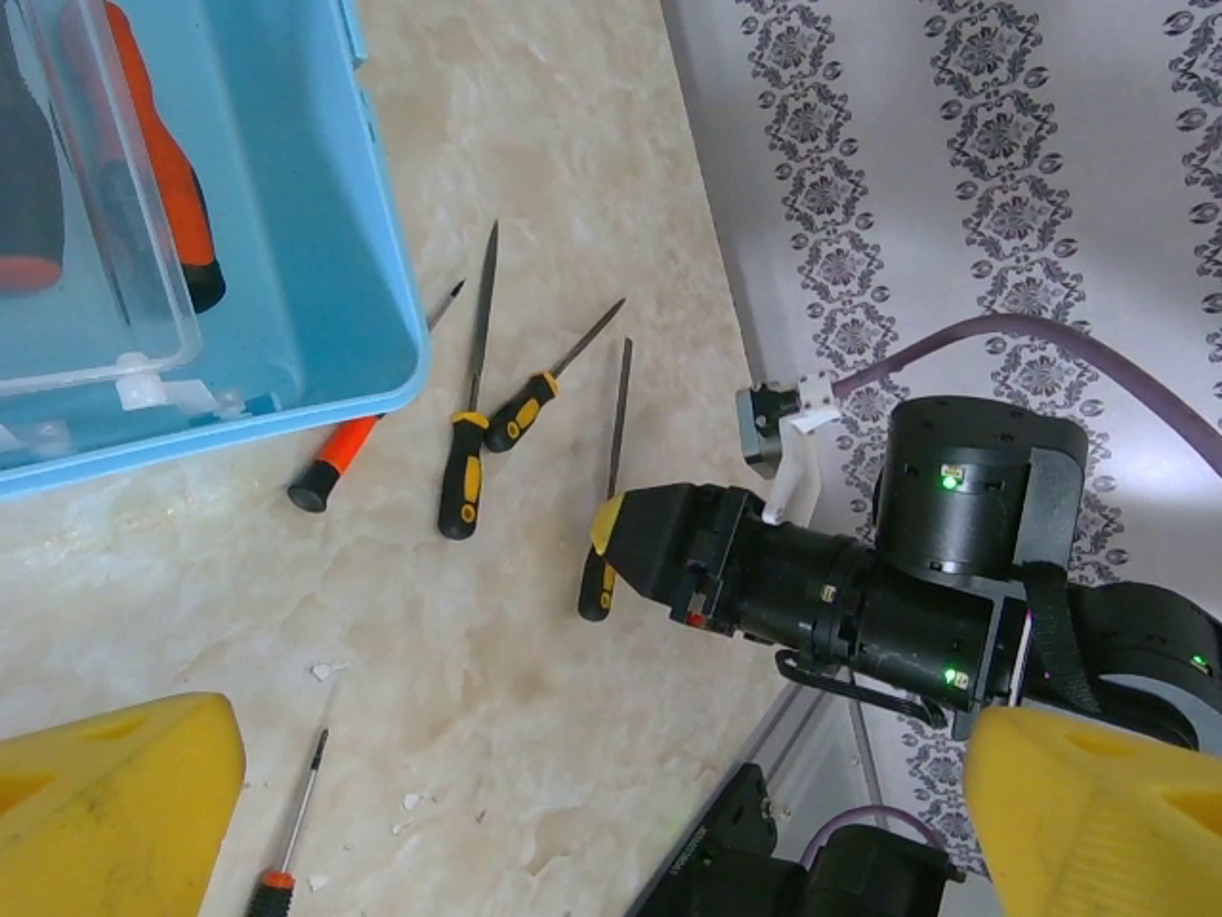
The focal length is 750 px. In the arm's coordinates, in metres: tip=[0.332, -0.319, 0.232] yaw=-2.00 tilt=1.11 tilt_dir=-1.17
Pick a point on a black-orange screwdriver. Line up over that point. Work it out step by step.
Black-orange screwdriver: pixel (312, 488)
Where the gripper would land: (14, 693)
Error right in the picture ≈ 0.079 m
Error up in the picture ≈ 0.075 m
Picture right, in the arm's axes = (cos(yaw), sin(yaw)) = (cos(-2.00), sin(-2.00)) = (-0.416, -0.909)
Picture up, in the arm's axes = (-sin(yaw), cos(yaw)) = (0.909, -0.416)
Move = error right × picture right + error up × picture up = 0.079 × (-0.416, -0.909) + 0.075 × (0.909, -0.416) = (0.035, -0.103) m
New position = tip + move = (0.332, -0.319) + (0.035, -0.103) = (0.367, -0.422) m
Length of the move = √(0.035² + (-0.103)²) = 0.109 m
Lined up before moving (within 0.02 m)? 0.109 ≥ 0.02, so no
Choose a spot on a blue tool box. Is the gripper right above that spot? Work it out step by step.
Blue tool box: pixel (316, 339)
Where the gripper would land: (14, 693)
Error right in the picture ≈ 0.070 m
Error up in the picture ≈ 0.132 m
Picture right, in the arm's axes = (cos(yaw), sin(yaw)) = (cos(-2.00), sin(-2.00)) = (-0.416, -0.909)
Picture up, in the arm's axes = (-sin(yaw), cos(yaw)) = (0.909, -0.416)
Move = error right × picture right + error up × picture up = 0.070 × (-0.416, -0.909) + 0.132 × (0.909, -0.416) = (0.091, -0.119) m
New position = tip + move = (0.332, -0.319) + (0.091, -0.119) = (0.423, -0.438) m
Length of the move = √(0.091² + (-0.119)²) = 0.150 m
Lined up (within 0.02 m)? 0.150 ≥ 0.02, so no
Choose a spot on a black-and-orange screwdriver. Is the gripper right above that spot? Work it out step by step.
Black-and-orange screwdriver: pixel (516, 419)
Where the gripper would land: (14, 693)
Error right in the picture ≈ 0.182 m
Error up in the picture ≈ 0.128 m
Picture right, in the arm's axes = (cos(yaw), sin(yaw)) = (cos(-2.00), sin(-2.00)) = (-0.416, -0.909)
Picture up, in the arm's axes = (-sin(yaw), cos(yaw)) = (0.909, -0.416)
Move = error right × picture right + error up × picture up = 0.182 × (-0.416, -0.909) + 0.128 × (0.909, -0.416) = (0.041, -0.219) m
New position = tip + move = (0.332, -0.319) + (0.041, -0.219) = (0.373, -0.538) m
Length of the move = √(0.041² + (-0.219)²) = 0.223 m
Lined up (within 0.02 m)? 0.223 ≥ 0.02, so no
